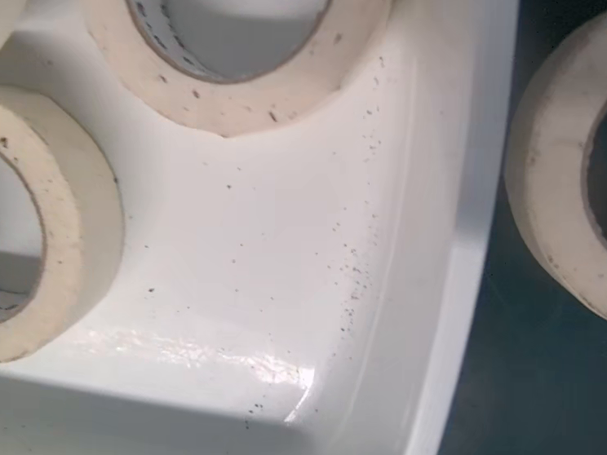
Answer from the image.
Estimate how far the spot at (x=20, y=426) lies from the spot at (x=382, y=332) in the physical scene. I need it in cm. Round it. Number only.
20
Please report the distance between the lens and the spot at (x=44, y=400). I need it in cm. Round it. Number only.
28
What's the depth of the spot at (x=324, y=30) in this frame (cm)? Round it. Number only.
20
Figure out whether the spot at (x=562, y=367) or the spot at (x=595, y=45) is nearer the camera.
spot at (x=595, y=45)
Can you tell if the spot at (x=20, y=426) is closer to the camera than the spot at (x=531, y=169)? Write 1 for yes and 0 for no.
0
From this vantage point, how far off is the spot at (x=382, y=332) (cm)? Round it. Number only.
24
